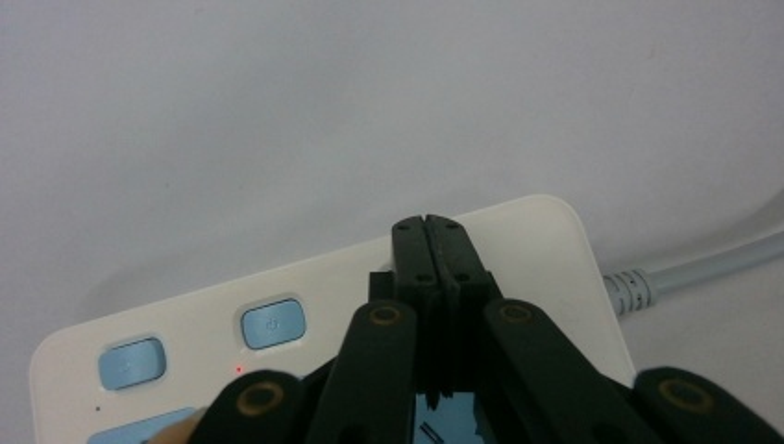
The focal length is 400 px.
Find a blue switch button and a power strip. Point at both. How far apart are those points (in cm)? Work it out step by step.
Blue switch button: at (272, 322), depth ≈ 11.4 cm
Power strip: at (526, 234), depth ≈ 11.5 cm
Offset across the image ≈ 7.6 cm
Depth offset = 11.5 - 11.4 = 0.1 cm
Total distance = sqrt(offset across the image^2 + depth offset^2) = sqrt(7.6^2 + 0.1^2) = 7.6 cm
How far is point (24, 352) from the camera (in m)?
0.147
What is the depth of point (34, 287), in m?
0.151
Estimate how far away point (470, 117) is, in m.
0.153
